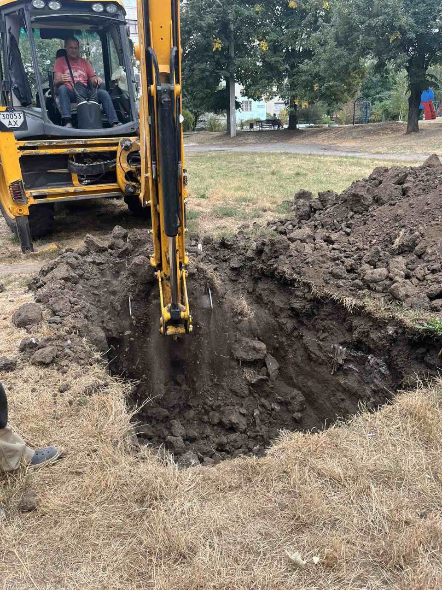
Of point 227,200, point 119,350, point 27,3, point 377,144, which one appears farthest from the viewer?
point 377,144

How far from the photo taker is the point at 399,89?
101ft

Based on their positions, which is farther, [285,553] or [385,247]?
[385,247]

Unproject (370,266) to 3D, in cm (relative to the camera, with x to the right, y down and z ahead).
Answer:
(164, -31, 481)

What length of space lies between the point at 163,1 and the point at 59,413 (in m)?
2.93

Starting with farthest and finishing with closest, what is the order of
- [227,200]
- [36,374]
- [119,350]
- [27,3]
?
[227,200], [27,3], [119,350], [36,374]

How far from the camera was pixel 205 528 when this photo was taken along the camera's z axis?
234 centimetres

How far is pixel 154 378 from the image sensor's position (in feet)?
14.1

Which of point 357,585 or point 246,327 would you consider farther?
point 246,327

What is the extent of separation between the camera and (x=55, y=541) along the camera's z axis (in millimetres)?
2307

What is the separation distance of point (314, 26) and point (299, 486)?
2564 cm

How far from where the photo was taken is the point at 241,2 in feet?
75.8

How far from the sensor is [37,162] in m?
6.45

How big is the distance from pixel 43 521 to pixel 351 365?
298cm

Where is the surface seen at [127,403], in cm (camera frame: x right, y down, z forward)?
(-81, 93, 378)

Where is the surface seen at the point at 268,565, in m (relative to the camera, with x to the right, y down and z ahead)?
(0.23, 1.33, 2.16)

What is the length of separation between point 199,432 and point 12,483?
1685mm

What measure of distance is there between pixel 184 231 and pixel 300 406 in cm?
199

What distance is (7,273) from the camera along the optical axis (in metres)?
6.00

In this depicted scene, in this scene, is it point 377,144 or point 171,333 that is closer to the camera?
point 171,333

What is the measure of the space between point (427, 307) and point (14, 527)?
3580 mm

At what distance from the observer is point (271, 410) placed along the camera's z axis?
13.8ft

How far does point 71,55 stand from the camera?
21.5 feet
